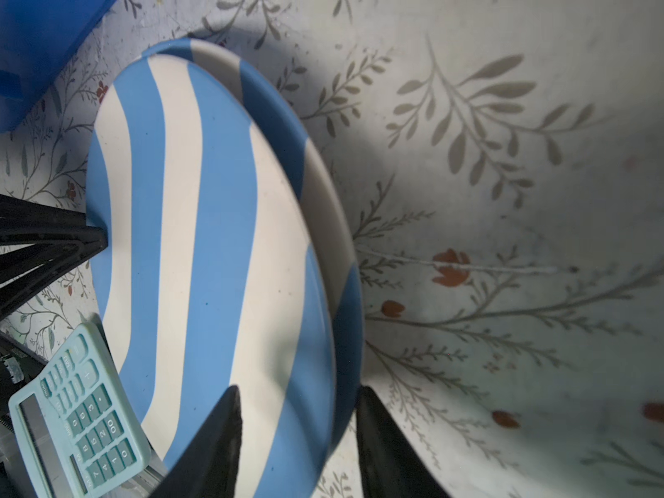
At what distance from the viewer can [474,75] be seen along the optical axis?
86 millimetres

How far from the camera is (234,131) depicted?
0.307 ft

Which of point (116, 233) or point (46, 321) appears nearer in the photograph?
point (116, 233)

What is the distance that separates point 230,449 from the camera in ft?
0.253

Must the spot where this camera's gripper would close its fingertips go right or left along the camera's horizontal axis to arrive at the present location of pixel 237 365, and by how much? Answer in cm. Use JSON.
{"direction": "left", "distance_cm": 2.9}

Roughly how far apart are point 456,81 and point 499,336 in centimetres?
7.5

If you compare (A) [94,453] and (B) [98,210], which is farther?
(A) [94,453]

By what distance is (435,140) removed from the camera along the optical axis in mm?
93

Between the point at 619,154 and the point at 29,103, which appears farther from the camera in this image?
the point at 29,103

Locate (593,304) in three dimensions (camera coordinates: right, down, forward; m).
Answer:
(0.071, 0.014, 0.086)

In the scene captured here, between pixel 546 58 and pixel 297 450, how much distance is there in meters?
0.136

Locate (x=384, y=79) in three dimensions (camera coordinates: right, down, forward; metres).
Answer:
(0.017, -0.053, 0.095)

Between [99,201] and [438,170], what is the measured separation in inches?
7.64

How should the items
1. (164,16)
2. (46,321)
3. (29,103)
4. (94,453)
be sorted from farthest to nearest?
1. (46,321)
2. (94,453)
3. (29,103)
4. (164,16)

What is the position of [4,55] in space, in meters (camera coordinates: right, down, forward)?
(-0.194, -0.108, 0.141)

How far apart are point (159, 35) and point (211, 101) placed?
0.254 ft

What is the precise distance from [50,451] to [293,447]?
297 millimetres

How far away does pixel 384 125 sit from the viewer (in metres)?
0.098

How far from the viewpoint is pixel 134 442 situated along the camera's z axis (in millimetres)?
195

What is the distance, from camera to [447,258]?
0.098 m

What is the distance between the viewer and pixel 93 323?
0.695ft

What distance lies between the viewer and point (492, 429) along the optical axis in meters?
0.103

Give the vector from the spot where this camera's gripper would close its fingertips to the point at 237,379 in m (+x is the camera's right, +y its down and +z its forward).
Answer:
(-0.030, 0.005, 0.025)

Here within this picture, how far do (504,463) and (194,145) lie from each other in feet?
0.515

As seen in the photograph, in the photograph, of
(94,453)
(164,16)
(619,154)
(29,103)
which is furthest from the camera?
(94,453)

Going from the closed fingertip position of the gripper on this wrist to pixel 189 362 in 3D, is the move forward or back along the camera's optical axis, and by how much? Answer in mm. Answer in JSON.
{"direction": "forward", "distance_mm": 43}

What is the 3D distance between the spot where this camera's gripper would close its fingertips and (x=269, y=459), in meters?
0.036
